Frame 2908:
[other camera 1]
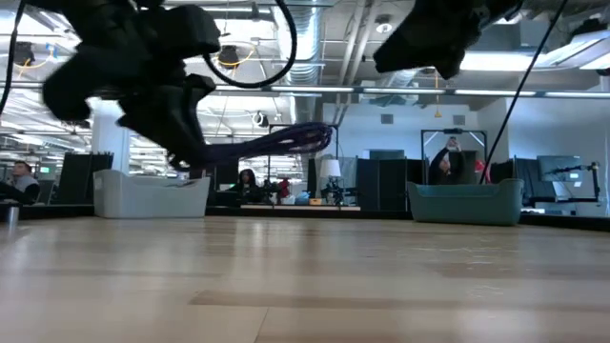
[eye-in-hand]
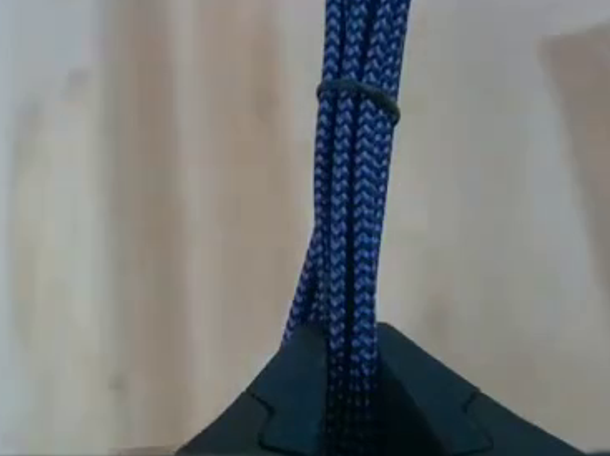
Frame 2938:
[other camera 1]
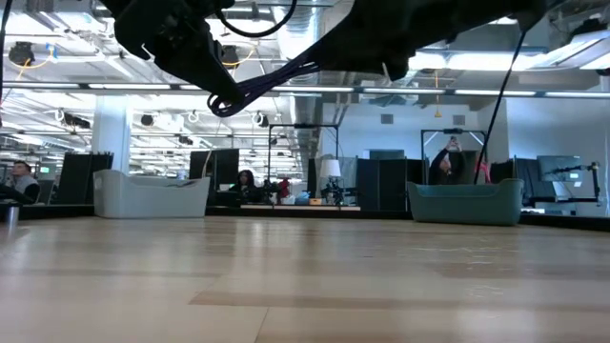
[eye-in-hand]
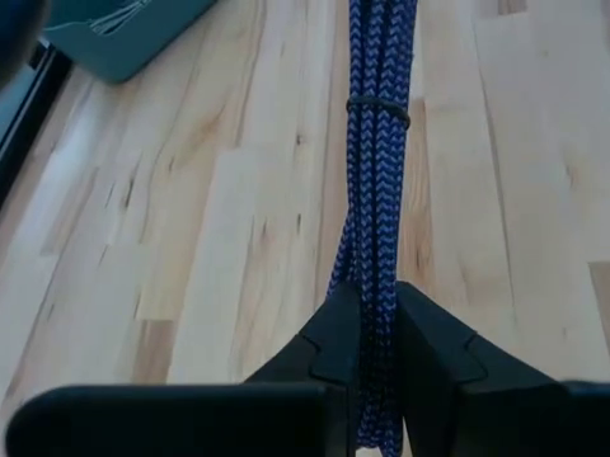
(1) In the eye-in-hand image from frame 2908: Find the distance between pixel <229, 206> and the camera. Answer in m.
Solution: about 0.203m
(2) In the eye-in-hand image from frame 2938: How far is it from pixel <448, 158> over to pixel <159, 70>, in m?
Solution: about 0.326m
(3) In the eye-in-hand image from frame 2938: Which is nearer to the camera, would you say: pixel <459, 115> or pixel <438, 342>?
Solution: pixel <438, 342>
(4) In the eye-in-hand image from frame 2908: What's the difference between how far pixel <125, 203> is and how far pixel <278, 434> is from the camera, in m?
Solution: about 0.156m
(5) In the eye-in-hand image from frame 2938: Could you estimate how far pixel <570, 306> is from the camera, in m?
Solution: about 0.220m
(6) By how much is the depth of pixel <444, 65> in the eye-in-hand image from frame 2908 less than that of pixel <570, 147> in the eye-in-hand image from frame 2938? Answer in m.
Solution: 0.072m
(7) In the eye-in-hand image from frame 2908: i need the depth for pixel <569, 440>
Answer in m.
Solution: about 0.151m
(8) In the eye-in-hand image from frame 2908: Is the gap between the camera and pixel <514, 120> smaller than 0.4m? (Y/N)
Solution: Y
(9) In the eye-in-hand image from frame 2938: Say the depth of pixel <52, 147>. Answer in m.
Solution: about 0.445m
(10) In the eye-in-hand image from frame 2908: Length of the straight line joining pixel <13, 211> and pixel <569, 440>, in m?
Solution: about 0.230m
